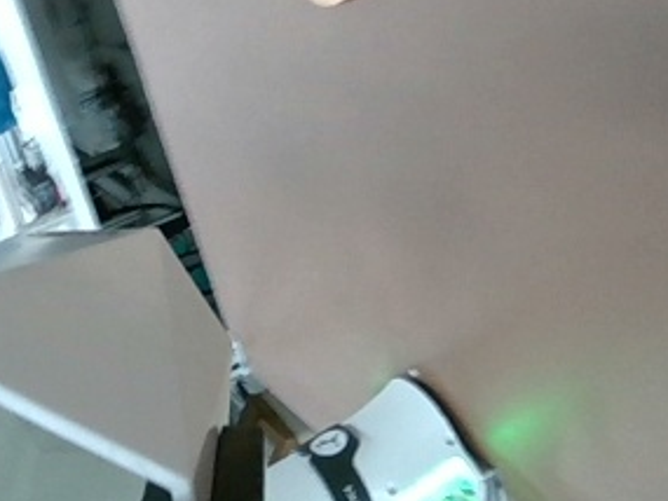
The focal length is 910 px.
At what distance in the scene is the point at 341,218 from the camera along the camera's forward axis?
1.03 meters

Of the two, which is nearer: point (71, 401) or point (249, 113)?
point (71, 401)

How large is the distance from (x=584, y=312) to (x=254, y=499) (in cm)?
60.1

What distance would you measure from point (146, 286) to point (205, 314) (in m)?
0.02

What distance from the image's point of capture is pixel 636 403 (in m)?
0.70

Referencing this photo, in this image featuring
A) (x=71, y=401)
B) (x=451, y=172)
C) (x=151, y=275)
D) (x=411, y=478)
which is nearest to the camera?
(x=71, y=401)

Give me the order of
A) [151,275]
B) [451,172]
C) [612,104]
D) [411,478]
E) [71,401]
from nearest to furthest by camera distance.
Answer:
[71,401]
[151,275]
[612,104]
[451,172]
[411,478]

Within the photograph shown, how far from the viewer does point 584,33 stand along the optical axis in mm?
568

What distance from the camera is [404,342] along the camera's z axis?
102.4 cm

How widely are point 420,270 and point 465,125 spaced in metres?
0.22

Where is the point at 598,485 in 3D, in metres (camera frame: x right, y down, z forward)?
(0.219, 0.194, 0.798)

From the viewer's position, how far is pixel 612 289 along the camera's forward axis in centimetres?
66.0

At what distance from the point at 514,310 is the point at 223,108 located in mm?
580

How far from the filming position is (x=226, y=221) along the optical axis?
4.708ft

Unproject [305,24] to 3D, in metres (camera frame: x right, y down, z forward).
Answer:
(-0.029, -0.229, 0.899)

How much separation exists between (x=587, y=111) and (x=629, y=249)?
0.10 m

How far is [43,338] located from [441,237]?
71.5 centimetres

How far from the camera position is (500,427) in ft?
2.99

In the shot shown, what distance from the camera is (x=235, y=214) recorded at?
4.483 ft

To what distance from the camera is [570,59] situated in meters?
0.59

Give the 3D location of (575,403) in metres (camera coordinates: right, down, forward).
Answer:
(0.195, 0.123, 0.772)

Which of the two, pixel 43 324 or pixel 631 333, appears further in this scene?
pixel 631 333

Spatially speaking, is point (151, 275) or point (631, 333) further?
point (631, 333)
